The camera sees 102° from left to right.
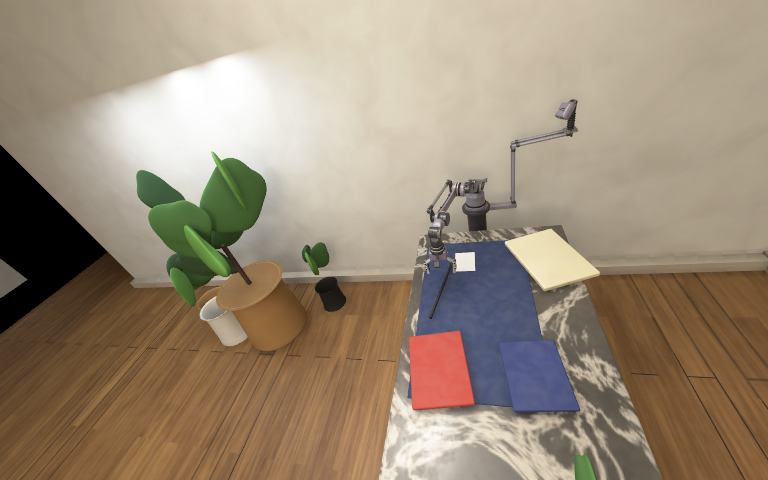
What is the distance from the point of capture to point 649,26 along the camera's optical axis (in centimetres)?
151.2

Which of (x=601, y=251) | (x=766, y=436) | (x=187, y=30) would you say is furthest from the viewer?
(x=601, y=251)

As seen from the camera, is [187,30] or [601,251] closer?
[187,30]

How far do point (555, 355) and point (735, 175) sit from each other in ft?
5.974

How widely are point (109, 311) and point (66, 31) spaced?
291.3 cm

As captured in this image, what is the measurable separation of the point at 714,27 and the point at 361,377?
2720 millimetres

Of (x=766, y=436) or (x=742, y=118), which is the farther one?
(x=742, y=118)

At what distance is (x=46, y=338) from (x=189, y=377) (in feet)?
7.789

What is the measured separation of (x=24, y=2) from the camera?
6.619 feet

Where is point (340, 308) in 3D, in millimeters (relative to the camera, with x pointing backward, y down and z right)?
(-2781, 610, -388)

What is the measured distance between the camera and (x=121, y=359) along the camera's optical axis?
9.675 ft

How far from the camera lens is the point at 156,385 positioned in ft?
8.535

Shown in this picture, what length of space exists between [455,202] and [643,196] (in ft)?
3.923

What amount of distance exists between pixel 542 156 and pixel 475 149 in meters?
0.421

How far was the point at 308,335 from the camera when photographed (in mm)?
2629

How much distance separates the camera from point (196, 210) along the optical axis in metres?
1.881

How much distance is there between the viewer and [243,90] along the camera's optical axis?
210.6 cm

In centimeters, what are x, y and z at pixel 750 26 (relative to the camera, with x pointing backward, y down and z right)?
(-144.5, -98.9, 169.7)

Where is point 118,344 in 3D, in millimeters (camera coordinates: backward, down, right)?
(-3130, 1048, -2662)

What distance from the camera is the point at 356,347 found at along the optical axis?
242.0cm

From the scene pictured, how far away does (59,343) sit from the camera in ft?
11.086

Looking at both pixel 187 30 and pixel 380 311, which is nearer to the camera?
pixel 187 30

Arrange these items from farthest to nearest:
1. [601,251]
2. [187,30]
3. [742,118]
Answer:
[601,251]
[187,30]
[742,118]
